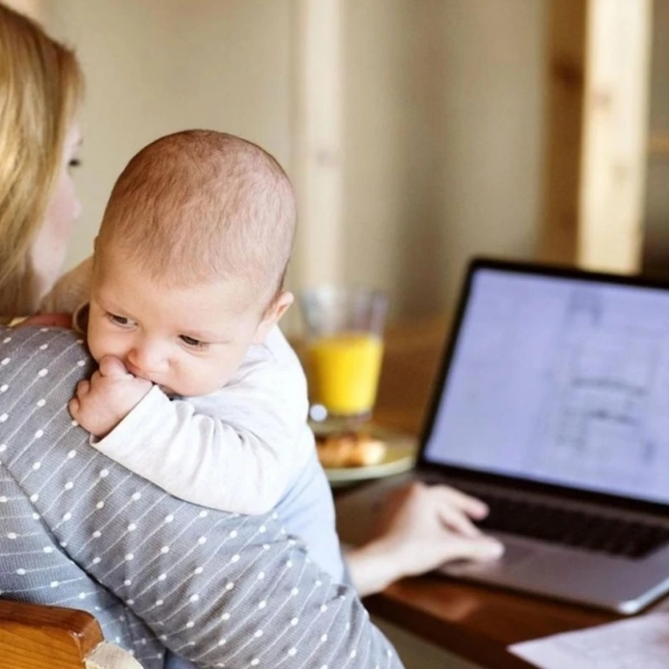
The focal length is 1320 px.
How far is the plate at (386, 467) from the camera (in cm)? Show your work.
Edge pixels: (323, 466), (418, 444)
Real span ≈ 11.6 cm
Span in the image = sqrt((418 - 323)^2 + (466 - 444)^2) = 98 px
Distance from the camera = focal length * real span / span in the image = 1320 * 11.6 / 98 = 156.2 cm
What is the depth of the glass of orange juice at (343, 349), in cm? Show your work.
Edge pixels: (343, 288), (343, 426)
Real span ≈ 17.7 cm
Span in the image = 426 - 288 = 138 px
Distance from the camera = focal length * real span / span in the image = 1320 * 17.7 / 138 = 169.3 cm
